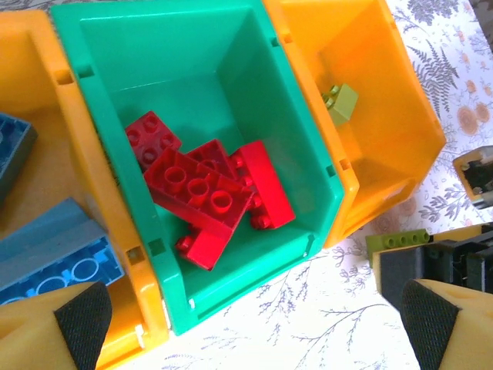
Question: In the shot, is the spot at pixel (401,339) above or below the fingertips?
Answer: below

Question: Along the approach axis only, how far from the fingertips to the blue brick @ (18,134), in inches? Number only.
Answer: 3.9

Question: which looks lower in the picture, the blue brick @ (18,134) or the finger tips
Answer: the finger tips

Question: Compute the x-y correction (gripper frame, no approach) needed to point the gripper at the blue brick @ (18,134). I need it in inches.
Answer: left: 5.4 / up: 0.9

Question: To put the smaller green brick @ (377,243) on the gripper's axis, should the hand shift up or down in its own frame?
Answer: down

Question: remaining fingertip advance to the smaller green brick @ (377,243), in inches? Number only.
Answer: 6.3

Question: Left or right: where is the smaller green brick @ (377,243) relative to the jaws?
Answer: right

